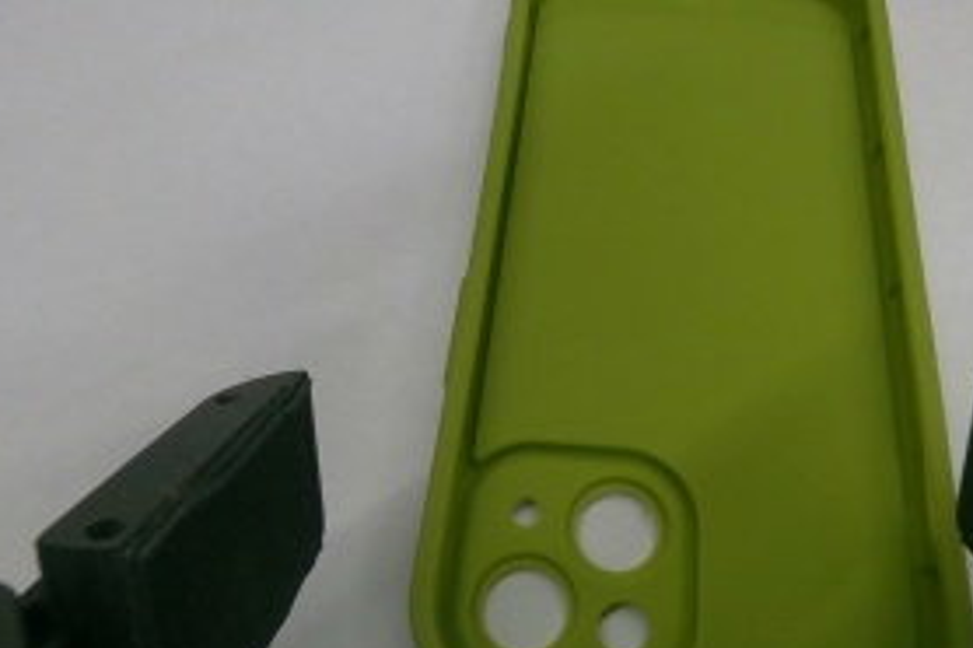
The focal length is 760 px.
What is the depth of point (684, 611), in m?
0.116
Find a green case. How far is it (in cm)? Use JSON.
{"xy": [691, 366], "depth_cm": 13.2}
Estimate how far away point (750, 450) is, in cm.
12.6
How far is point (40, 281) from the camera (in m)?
0.142
